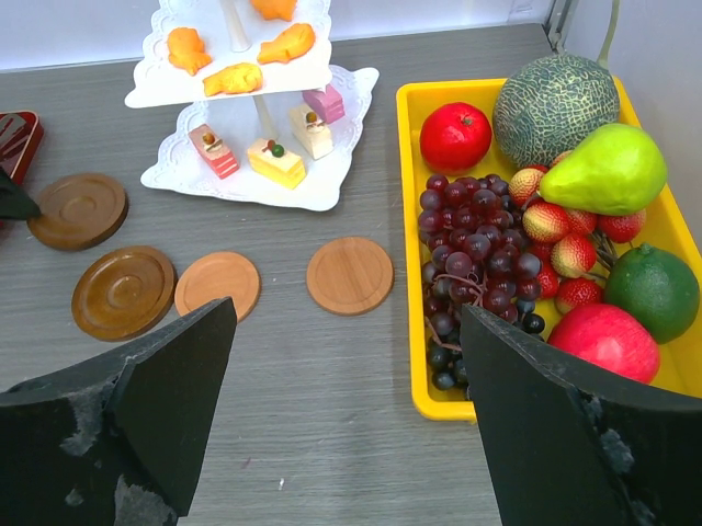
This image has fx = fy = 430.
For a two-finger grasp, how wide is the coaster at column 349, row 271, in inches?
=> I'd put it at 3.4 inches.
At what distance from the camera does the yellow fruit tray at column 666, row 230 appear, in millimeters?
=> Maybe 378 millimeters.
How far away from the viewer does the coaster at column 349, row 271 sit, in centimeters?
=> 44.1 centimeters or so.
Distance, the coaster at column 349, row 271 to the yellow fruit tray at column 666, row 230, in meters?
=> ~0.292 meters
